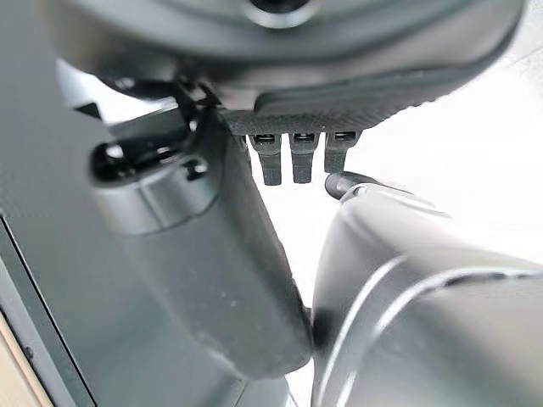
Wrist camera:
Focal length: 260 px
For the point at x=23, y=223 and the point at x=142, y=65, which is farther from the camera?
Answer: The point at x=23, y=223.
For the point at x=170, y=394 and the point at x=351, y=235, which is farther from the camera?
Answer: The point at x=170, y=394.
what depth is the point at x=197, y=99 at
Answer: 6.0 centimeters.
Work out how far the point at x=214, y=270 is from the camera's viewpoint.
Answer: 7.1 centimeters.
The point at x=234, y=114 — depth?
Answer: 7.1 centimeters.
